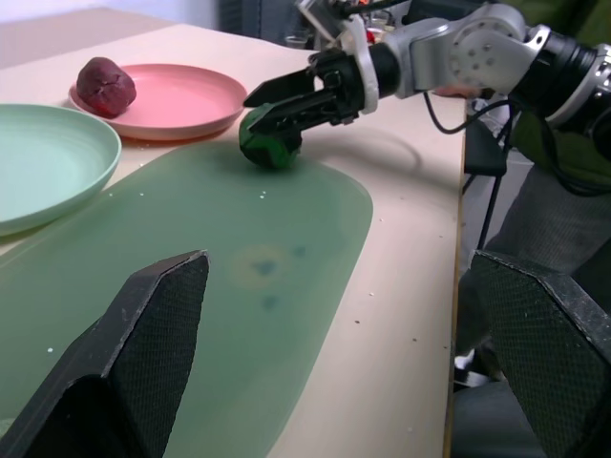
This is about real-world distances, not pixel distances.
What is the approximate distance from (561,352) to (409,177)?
33.0 centimetres

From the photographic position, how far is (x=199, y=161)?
35.5 cm

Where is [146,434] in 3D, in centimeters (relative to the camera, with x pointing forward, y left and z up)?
(6.5, 2.7, -3.5)

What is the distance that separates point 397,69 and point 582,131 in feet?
0.538

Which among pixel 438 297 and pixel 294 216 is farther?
pixel 294 216

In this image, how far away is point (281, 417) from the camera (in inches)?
7.15

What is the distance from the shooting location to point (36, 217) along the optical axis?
24.8cm

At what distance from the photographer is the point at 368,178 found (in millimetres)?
370

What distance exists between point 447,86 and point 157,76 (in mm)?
358

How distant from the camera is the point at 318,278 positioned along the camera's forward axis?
257 millimetres

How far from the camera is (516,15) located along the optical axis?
0.295 metres

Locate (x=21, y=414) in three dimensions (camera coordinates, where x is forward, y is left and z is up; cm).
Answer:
(5.4, 4.1, -2.6)

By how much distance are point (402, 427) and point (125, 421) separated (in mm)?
162

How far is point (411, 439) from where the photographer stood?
18.3 cm

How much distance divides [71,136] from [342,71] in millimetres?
253

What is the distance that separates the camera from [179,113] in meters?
0.431

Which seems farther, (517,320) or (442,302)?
(442,302)

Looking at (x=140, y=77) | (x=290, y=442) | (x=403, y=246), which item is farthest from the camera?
(x=140, y=77)

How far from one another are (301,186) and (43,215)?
7.71 inches

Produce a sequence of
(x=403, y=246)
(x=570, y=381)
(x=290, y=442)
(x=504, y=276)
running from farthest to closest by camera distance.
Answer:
(x=403, y=246), (x=290, y=442), (x=504, y=276), (x=570, y=381)

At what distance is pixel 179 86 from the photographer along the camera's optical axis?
488 mm

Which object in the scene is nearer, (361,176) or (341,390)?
(341,390)

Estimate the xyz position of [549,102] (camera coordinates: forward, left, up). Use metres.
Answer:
(0.309, -0.202, 0.107)
